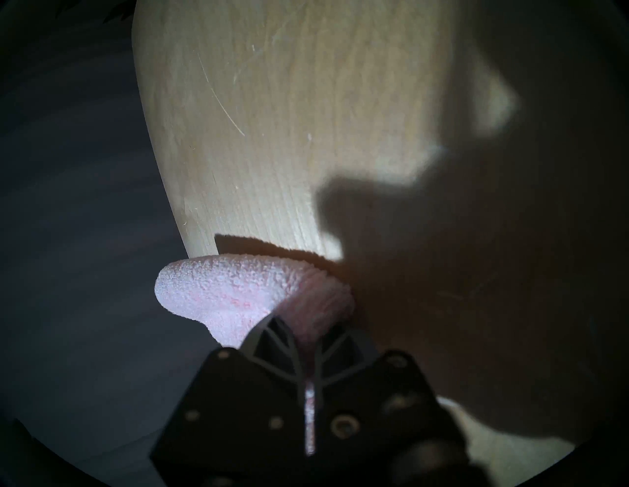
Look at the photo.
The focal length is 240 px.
measured depth of the spot at (267, 215):
11.8 cm
measured depth of the spot at (256, 411):
5.5 cm
measured depth of the spot at (121, 239):
72.0 cm
